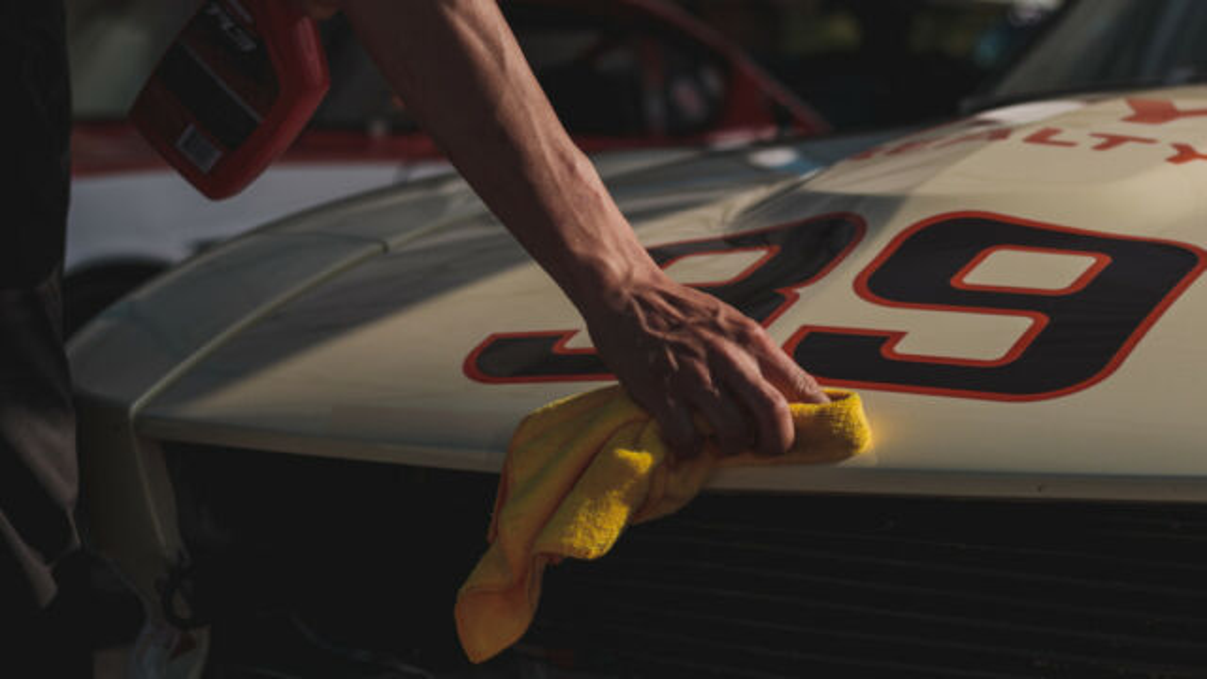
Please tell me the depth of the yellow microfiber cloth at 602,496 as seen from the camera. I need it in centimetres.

117.4

